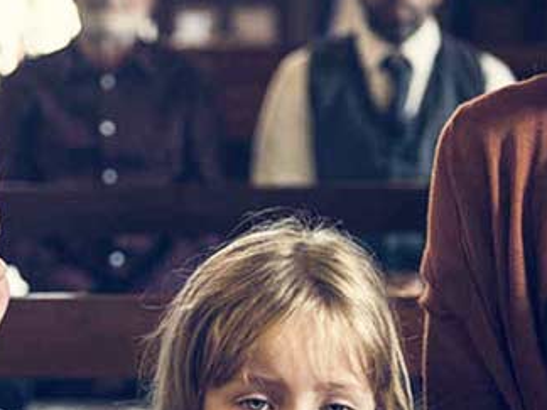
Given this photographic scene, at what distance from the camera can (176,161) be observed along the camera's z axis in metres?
4.03

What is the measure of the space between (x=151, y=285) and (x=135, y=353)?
1422mm

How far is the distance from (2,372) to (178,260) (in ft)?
4.50

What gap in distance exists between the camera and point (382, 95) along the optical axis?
408 centimetres

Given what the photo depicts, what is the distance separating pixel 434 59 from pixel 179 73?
2.11 ft

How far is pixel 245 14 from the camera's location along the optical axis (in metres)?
10.3

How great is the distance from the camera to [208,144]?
13.2ft

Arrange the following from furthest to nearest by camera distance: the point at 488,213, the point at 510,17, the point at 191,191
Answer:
the point at 510,17 → the point at 191,191 → the point at 488,213

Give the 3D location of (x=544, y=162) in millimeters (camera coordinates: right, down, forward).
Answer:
(242, -38, 1462)

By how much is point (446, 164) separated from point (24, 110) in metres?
2.64

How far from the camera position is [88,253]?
3808 mm

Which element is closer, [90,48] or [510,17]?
[90,48]

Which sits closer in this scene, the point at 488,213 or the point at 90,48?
the point at 488,213

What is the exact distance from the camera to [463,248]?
1.47 meters

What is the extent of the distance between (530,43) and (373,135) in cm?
616

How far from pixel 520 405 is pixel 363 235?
189 cm

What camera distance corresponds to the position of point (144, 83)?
406cm

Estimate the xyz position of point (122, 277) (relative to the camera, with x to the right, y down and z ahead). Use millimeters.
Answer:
(-354, 170, 3776)

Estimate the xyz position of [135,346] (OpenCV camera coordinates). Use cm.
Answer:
(-19, 20, 224)

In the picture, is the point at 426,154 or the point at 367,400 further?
the point at 426,154

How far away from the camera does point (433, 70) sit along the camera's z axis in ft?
13.4

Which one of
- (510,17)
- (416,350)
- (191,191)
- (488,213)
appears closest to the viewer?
(488,213)

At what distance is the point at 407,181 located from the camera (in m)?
3.96
